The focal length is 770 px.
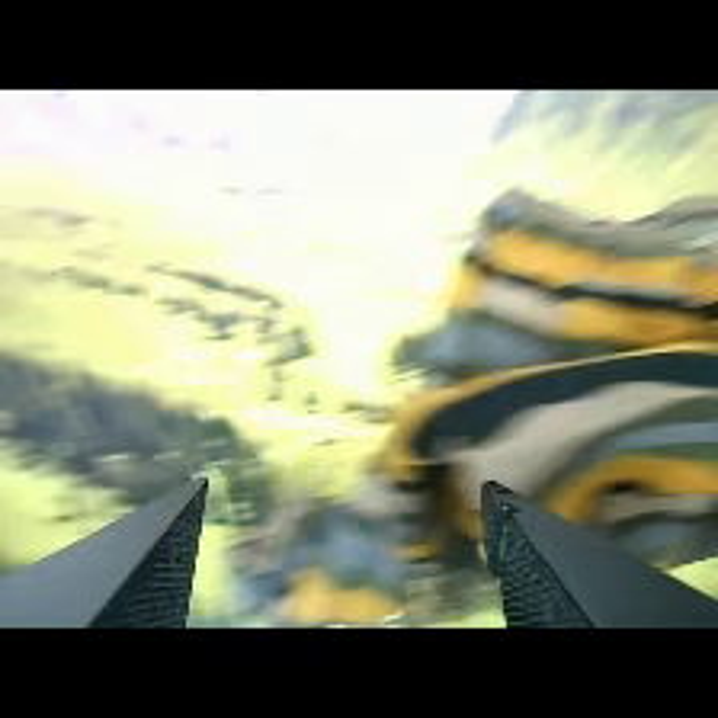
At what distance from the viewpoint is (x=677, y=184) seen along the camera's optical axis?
1.919 ft

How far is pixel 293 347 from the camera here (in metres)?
0.556

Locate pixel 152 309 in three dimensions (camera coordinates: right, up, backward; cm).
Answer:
(-13.3, 4.7, -56.3)

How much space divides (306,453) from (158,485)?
0.341 ft

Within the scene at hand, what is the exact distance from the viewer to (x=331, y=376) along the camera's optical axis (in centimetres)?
54.9

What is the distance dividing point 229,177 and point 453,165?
0.565 feet

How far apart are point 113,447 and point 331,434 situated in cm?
15.3

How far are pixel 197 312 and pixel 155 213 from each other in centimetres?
8.6

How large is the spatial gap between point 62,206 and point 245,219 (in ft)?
0.456

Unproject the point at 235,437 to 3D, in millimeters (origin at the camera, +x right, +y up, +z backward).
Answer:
(-69, -45, -540)

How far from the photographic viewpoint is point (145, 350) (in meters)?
0.556

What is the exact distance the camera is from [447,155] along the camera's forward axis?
0.592 meters

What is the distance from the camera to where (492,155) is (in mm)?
592

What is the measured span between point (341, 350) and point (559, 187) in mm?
210

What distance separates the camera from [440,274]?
56.8 cm

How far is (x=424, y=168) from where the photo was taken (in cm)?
59.0

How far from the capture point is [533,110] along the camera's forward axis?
60.1 cm

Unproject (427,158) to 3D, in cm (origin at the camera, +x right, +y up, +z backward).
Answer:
(7.1, 16.5, -59.2)
